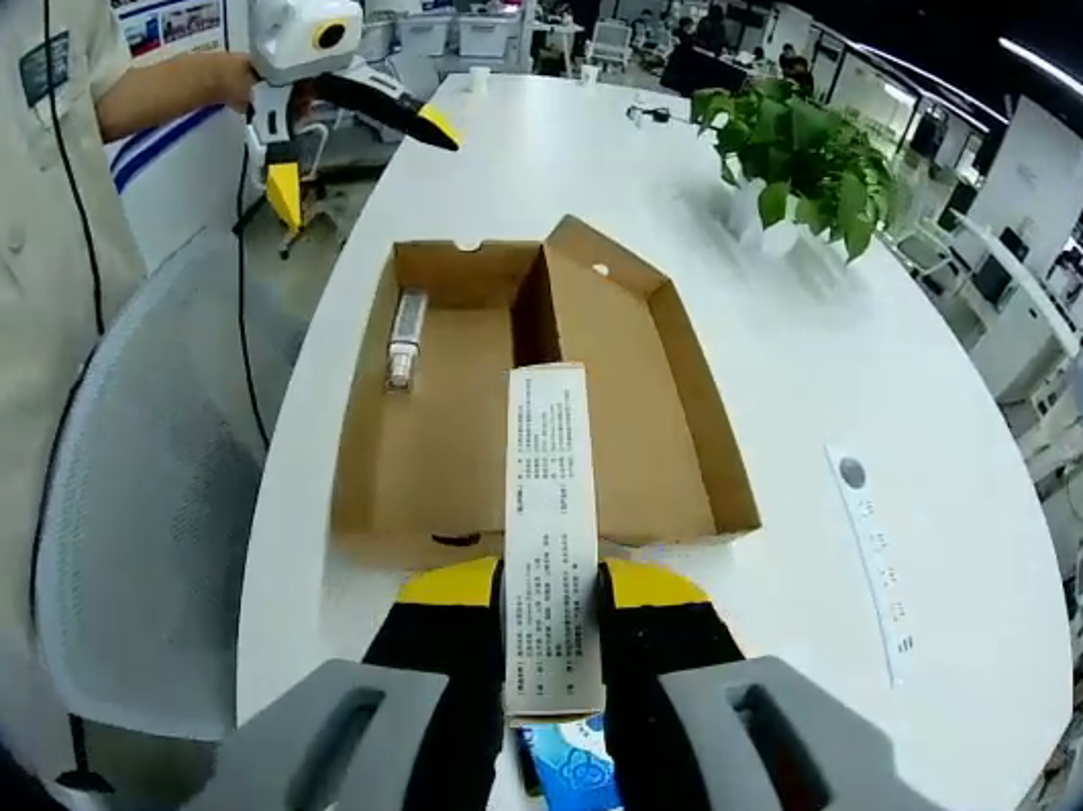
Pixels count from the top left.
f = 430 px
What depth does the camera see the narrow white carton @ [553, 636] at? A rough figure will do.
around 0.10 meters
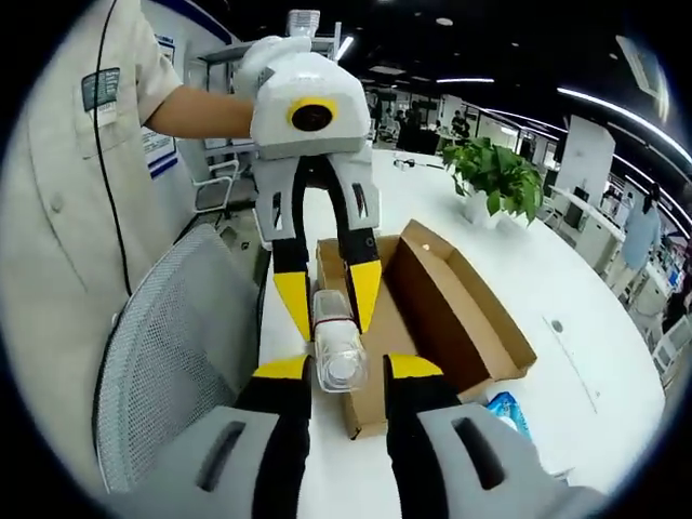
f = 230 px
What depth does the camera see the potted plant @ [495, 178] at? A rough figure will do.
around 0.53 meters
